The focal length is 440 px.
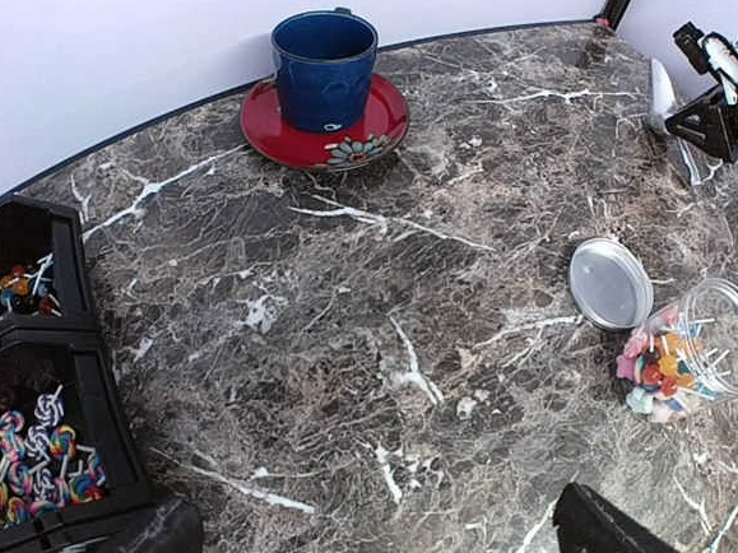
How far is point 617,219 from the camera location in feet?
1.253

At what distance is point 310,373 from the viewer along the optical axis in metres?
0.290

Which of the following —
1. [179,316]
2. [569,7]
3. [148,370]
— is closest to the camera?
[148,370]

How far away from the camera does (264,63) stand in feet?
1.414

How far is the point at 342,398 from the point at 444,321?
0.093 meters

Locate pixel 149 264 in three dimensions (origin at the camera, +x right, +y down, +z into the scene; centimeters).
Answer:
(-17.4, -1.1, 31.9)

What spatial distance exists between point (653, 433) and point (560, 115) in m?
0.352

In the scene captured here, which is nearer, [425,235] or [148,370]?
[148,370]

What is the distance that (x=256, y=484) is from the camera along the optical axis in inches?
9.91

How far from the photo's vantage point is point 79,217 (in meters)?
0.308

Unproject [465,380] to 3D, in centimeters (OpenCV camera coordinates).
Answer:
(6.8, 7.3, 29.7)

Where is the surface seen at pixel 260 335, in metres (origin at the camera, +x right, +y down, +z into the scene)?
(-0.076, 0.041, 0.300)

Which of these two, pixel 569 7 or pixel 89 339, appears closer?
pixel 89 339

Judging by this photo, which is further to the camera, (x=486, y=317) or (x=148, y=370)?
(x=486, y=317)

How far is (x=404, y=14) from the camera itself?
0.467m

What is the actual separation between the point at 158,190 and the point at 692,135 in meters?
0.563

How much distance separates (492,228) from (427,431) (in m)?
0.178

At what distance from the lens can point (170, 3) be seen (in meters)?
0.319

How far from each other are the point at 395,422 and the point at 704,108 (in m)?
0.434

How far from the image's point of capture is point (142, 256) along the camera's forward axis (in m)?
0.321

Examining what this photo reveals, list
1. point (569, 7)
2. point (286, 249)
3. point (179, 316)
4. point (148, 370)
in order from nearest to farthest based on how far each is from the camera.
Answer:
1. point (148, 370)
2. point (179, 316)
3. point (286, 249)
4. point (569, 7)

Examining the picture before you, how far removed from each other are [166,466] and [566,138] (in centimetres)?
48.1

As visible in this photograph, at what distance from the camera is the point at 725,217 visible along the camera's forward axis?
40.8 cm
